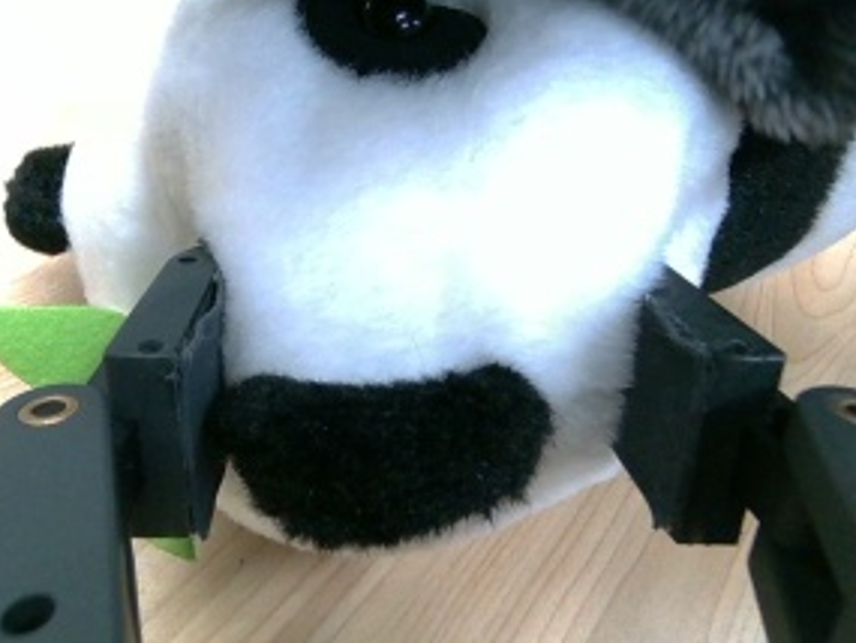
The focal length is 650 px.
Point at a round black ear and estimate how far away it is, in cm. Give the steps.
Pixel: (34, 217)
Opposite edges: (35, 250), (38, 151)
Apparent size = √((38 - 35)² + (250 - 151)²) = 99 px
Actual size ≈ 2.4 cm
Distance = focal length × actual size / apparent size = 650 × 2.4 / 99 = 15.8 cm
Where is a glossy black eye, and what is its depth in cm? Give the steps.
Pixel: (379, 31)
Opposite edges: (307, 30), (485, 30)
Apparent size = 485 - 307 = 178 px
Actual size ≈ 2.7 cm
Distance = focal length × actual size / apparent size = 650 × 2.7 / 178 = 9.9 cm
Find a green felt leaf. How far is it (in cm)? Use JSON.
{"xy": [49, 341], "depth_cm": 12.4}
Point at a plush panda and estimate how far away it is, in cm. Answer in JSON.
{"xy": [446, 145], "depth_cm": 9.6}
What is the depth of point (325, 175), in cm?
10.0
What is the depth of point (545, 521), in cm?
15.8
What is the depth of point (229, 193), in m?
0.107
